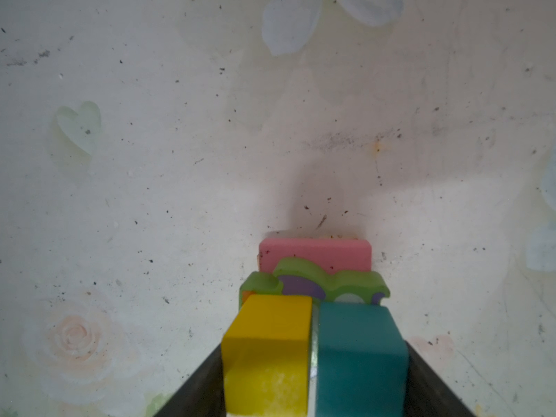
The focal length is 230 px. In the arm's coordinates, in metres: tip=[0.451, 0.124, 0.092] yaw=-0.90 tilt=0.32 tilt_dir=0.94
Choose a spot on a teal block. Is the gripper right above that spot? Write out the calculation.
Teal block: at (362, 355)
Going straight down, the gripper lands at: (310, 354)
Gap right in the image ~ 0.019 m
Gap up in the image ~ 0.011 m
Image right, in the arm's axes = (cos(yaw), sin(yaw)) = (cos(-0.90), sin(-0.90)) = (0.622, -0.783)
Image up, in the arm's axes = (-sin(yaw), cos(yaw)) = (0.783, 0.622)
Move = gap right * image right + gap up * image up = 0.019 * (0.622, -0.783) + 0.011 * (0.783, 0.622) = (0.020, -0.008) m
Goal = tip + move = (0.451, 0.124) + (0.020, -0.008) = (0.471, 0.116) m
Length of the move = sqrt(0.020**2 + (-0.008)**2) = 0.022 m
Lined up (within 0.02 m)? 0.022 >= 0.02, so no
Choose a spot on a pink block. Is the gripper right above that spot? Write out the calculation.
Pink block: at (336, 255)
Going straight down, the gripper lands at: (310, 354)
Gap right in the image ~ 0.011 m
Gap up in the image ~ 0.028 m
Image right, in the arm's axes = (cos(yaw), sin(yaw)) = (cos(-0.90), sin(-0.90)) = (0.622, -0.783)
Image up, in the arm's axes = (-sin(yaw), cos(yaw)) = (0.783, 0.622)
Move = gap right * image right + gap up * image up = 0.011 * (0.622, -0.783) + 0.028 * (0.783, 0.622) = (0.029, 0.009) m
Goal = tip + move = (0.451, 0.124) + (0.029, 0.009) = (0.480, 0.133) m
Length of the move = sqrt(0.029**2 + 0.009**2) = 0.030 m
Lined up (within 0.02 m)? 0.030 >= 0.02, so no
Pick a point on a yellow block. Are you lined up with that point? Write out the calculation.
Yellow block: at (267, 336)
Going straight down, the gripper lands at: (310, 354)
Gap right in the image ~ -0.013 m
Gap up in the image ~ 0.016 m
Image right, in the arm's axes = (cos(yaw), sin(yaw)) = (cos(-0.90), sin(-0.90)) = (0.622, -0.783)
Image up, in the arm's axes = (-sin(yaw), cos(yaw)) = (0.783, 0.622)
Move = gap right * image right + gap up * image up = -0.013 * (0.622, -0.783) + 0.016 * (0.783, 0.622) = (0.004, 0.020) m
Goal = tip + move = (0.451, 0.124) + (0.004, 0.020) = (0.455, 0.144) m
Length of the move = sqrt(0.004**2 + 0.020**2) = 0.02040 m
Lined up (within 0.02 m)? 0.02040 >= 0.02, so no
